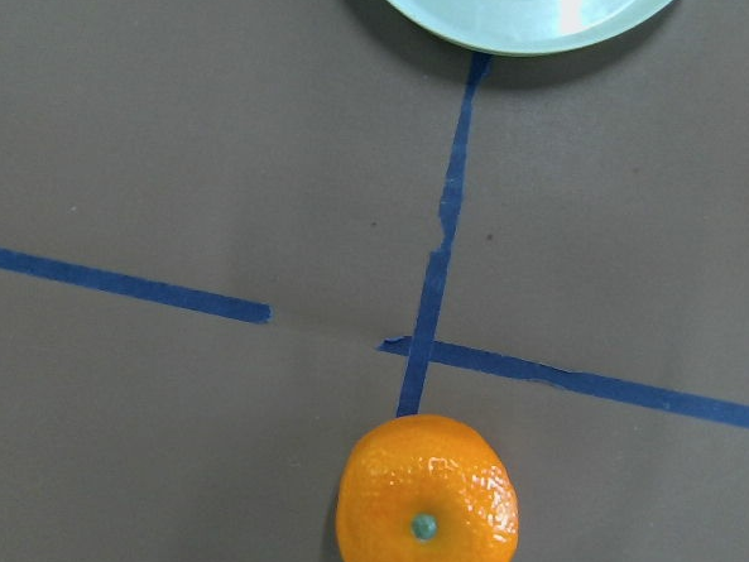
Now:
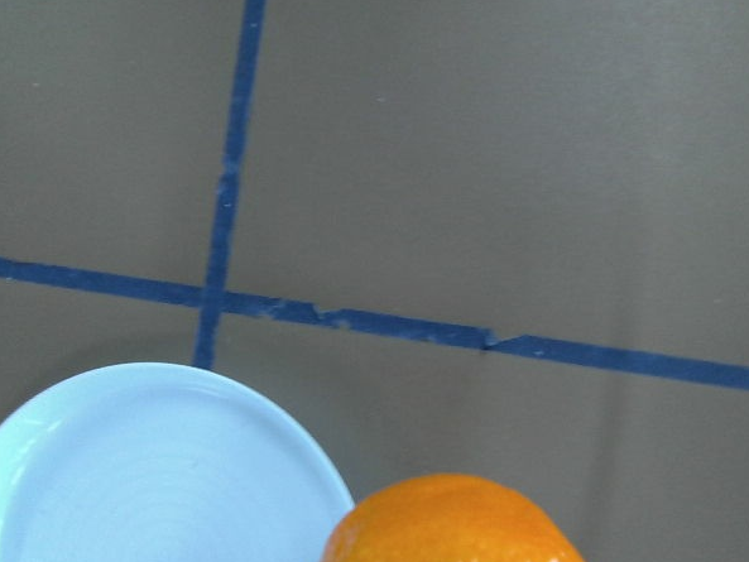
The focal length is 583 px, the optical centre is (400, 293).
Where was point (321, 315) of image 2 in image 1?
out of view
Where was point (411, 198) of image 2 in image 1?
out of view
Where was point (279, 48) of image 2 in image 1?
out of view
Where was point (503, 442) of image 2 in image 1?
out of view
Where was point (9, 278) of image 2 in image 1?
out of view
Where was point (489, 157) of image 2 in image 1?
out of view
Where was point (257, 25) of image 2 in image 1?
out of view
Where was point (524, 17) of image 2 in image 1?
out of view
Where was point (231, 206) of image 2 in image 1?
out of view
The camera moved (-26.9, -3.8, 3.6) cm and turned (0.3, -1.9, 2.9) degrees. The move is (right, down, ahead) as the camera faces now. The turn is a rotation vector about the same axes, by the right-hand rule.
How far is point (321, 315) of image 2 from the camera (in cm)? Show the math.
Same point in image 1: out of view, so can't triangulate
Depth ≈ 26.7 cm
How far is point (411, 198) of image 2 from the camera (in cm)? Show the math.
Same point in image 1: out of view, so can't triangulate
Depth ≈ 26.6 cm
